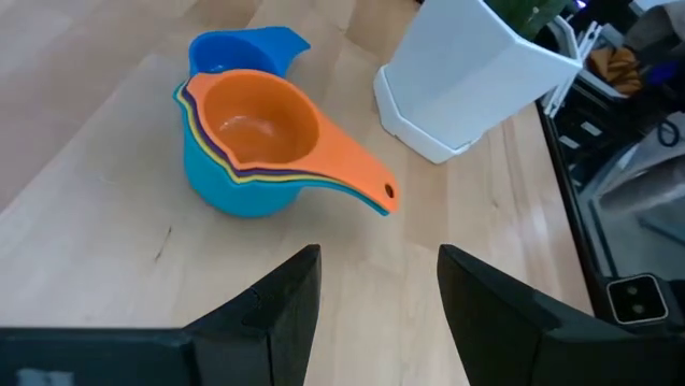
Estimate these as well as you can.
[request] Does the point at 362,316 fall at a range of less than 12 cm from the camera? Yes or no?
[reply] No
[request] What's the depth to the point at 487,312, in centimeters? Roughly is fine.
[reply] 7
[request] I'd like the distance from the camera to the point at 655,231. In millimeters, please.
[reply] 2422
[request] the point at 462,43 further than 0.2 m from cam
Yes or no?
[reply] Yes
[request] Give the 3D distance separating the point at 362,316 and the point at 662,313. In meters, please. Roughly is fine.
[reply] 0.29
